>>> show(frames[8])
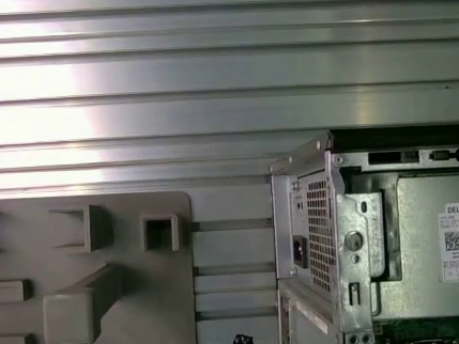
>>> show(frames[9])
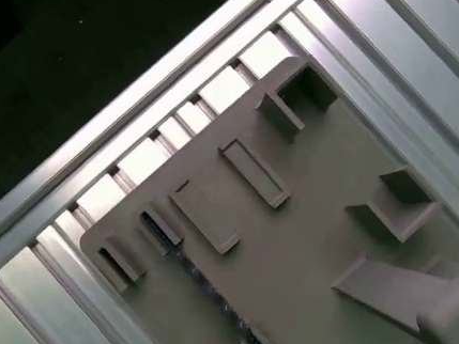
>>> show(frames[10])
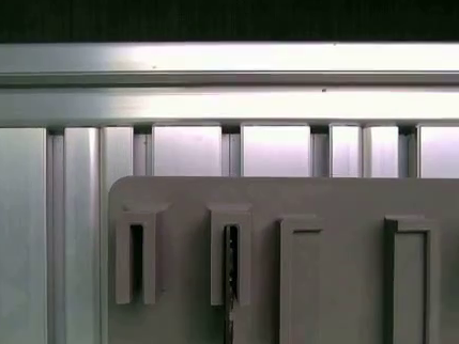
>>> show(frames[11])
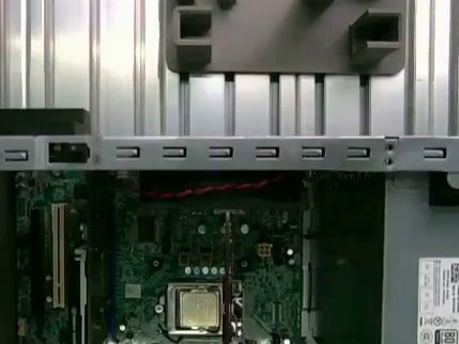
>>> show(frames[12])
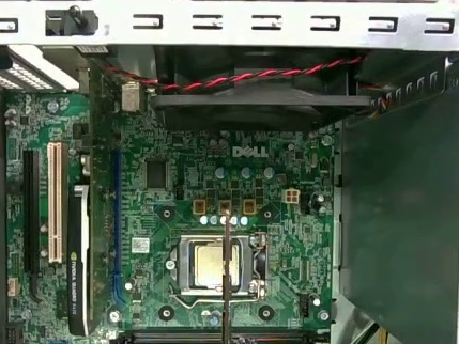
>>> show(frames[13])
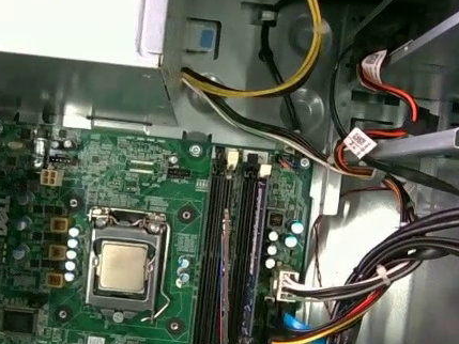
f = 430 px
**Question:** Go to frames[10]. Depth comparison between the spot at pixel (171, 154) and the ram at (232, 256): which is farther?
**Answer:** The spot at pixel (171, 154).

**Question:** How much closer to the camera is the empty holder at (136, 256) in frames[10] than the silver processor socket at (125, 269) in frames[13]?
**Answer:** 107 millimetres.

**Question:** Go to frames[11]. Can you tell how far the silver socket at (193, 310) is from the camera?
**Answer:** Approx. 350 millimetres.

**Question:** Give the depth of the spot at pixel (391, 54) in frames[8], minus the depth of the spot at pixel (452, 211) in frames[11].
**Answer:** 182 millimetres.

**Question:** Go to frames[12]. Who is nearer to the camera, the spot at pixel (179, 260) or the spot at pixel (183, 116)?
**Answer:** The spot at pixel (183, 116).

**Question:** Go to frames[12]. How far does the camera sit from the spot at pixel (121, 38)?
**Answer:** Approx. 158 millimetres.

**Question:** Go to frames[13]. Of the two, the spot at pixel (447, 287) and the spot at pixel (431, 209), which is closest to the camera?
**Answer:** The spot at pixel (431, 209).

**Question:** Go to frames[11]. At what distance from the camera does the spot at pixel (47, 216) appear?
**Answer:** Approx. 347 millimetres.

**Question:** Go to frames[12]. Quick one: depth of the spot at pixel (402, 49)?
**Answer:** Approx. 169 millimetres.

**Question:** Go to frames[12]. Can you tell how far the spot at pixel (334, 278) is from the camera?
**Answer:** Approx. 330 millimetres.

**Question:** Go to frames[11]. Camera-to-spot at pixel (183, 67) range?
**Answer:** Approx. 370 millimetres.

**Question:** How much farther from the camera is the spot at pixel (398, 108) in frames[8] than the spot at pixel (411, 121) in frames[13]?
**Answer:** 188 millimetres.

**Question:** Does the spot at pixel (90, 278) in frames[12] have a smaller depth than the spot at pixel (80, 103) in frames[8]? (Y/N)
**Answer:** Y.

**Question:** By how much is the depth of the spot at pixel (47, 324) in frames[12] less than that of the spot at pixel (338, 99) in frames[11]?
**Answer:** 81 millimetres.

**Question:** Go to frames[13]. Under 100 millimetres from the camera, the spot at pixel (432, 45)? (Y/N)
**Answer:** N.

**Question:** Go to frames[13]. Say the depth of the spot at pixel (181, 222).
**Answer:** Approx. 278 millimetres.

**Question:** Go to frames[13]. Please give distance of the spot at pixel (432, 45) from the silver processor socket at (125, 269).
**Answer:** Approx. 211 millimetres.

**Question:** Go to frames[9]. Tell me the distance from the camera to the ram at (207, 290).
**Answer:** Approx. 291 millimetres.

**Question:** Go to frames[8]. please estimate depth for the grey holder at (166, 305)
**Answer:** Approx. 363 millimetres.

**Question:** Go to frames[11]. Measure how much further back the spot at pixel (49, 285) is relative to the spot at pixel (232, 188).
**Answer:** Approx. 126 millimetres.

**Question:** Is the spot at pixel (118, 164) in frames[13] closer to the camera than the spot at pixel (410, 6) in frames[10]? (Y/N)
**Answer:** Y.

